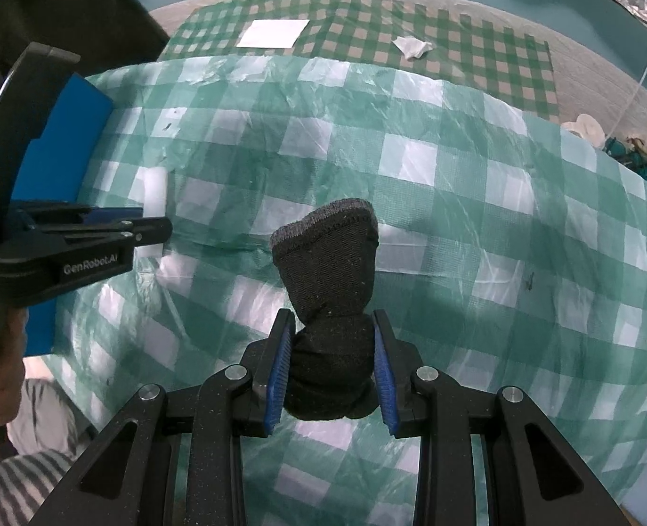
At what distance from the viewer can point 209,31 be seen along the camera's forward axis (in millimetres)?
654

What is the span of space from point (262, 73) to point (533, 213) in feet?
0.730

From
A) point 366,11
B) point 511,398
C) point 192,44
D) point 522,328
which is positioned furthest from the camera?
point 192,44

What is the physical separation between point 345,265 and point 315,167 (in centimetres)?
9.9

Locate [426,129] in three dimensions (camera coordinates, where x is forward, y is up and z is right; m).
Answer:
(0.165, 0.085, 0.066)

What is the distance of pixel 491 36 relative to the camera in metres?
0.466

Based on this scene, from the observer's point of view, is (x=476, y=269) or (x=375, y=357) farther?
(x=476, y=269)

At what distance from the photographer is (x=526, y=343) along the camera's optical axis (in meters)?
0.142

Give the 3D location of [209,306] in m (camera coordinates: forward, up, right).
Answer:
(0.183, -0.030, -0.076)

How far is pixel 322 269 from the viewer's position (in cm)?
10.1

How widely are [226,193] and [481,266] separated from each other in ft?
0.558

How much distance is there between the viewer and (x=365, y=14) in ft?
1.734

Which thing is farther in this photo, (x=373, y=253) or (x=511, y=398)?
(x=373, y=253)

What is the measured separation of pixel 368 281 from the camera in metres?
0.103

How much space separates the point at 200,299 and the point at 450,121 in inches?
8.11

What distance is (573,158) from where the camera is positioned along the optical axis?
0.141m

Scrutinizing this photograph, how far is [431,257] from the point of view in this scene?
159mm

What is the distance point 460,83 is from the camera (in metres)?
0.490

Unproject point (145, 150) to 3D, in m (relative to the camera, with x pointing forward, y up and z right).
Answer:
(0.210, 0.098, -0.160)

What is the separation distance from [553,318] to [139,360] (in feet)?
0.991

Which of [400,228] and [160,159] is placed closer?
[400,228]

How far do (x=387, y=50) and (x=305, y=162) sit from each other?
22.25 inches

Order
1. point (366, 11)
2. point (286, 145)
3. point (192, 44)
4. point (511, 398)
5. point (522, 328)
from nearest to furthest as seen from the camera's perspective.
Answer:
point (511, 398), point (522, 328), point (286, 145), point (366, 11), point (192, 44)
